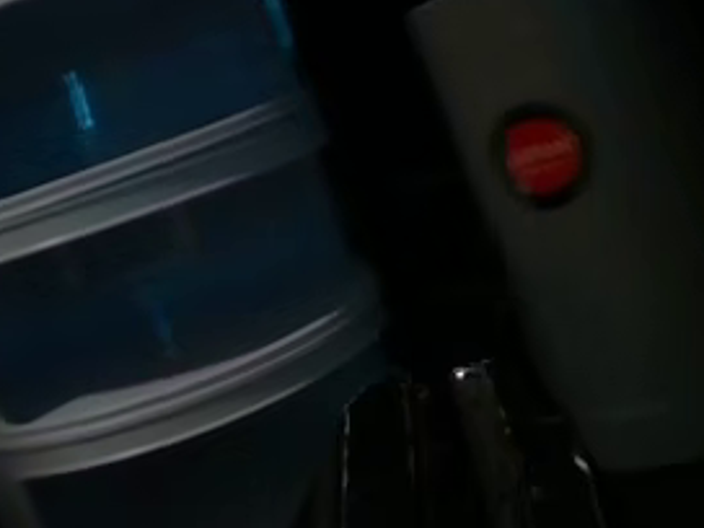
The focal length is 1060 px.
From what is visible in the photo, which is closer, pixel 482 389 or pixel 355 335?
pixel 482 389

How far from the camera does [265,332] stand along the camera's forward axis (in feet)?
1.705

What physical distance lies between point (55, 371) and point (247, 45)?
0.627ft

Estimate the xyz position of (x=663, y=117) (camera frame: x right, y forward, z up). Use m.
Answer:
(0.137, 0.471, 0.065)

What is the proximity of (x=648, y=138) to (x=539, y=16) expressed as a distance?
0.236 ft

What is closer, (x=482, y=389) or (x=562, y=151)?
(x=482, y=389)

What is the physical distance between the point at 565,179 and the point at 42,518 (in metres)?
0.299

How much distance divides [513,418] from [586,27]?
39.9cm

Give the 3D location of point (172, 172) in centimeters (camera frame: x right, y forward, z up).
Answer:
(-8.1, 48.0, 4.2)

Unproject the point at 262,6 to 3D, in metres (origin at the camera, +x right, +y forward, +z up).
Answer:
(-0.047, 0.556, 0.135)

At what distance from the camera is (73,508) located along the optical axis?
0.528m

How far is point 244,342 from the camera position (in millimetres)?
512

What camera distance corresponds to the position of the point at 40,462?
501mm

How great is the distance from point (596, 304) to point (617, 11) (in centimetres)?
13.3

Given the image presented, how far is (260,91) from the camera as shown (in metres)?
0.554

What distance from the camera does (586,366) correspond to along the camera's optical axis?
1.685 ft

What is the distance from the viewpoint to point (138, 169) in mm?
475

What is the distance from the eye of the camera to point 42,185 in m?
0.499

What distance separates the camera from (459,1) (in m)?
0.477

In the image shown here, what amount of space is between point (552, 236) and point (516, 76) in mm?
77

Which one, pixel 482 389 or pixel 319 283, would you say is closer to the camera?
pixel 482 389
